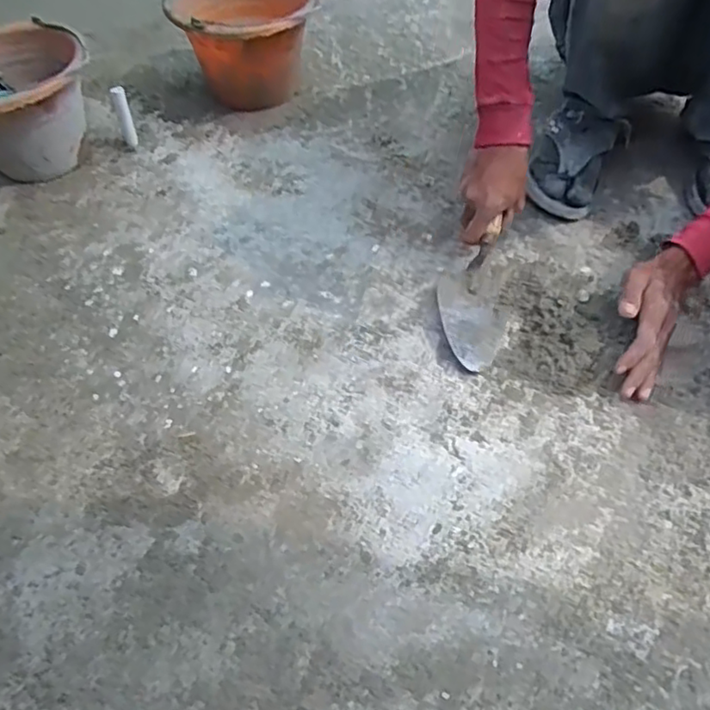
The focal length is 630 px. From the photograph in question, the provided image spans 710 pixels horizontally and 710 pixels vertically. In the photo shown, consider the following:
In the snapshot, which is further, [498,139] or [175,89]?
[175,89]

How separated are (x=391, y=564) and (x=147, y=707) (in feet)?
0.88

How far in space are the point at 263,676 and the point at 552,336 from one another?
0.51 metres

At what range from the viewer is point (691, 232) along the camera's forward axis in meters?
0.81

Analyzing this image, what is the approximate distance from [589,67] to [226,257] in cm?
57.4

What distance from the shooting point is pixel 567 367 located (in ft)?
2.55

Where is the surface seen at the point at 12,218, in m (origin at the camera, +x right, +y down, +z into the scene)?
(-0.561, -0.224, 1.016)

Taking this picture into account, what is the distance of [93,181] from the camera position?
1.04 metres

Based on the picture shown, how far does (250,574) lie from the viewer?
64.2 cm

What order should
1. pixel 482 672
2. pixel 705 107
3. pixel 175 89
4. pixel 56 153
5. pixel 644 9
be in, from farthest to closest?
pixel 175 89, pixel 56 153, pixel 705 107, pixel 644 9, pixel 482 672

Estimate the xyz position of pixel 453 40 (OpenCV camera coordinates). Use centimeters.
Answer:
(19.5, -63.1, 130.7)

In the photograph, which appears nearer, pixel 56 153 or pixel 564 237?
pixel 564 237

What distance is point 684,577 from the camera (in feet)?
2.08

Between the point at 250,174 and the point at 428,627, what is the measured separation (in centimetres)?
76.7

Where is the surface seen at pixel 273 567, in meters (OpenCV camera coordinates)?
(-0.085, 0.221, 0.646)

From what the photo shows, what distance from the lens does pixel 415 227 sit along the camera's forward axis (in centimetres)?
96.2

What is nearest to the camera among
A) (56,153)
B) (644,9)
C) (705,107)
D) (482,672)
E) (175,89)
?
(482,672)

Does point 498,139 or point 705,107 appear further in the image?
point 705,107

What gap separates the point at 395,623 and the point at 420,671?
0.157 feet

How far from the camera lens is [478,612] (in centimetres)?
61.5

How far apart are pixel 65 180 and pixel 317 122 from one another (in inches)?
17.74

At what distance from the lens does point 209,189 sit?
1047 millimetres

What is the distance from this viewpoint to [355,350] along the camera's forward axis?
0.82m
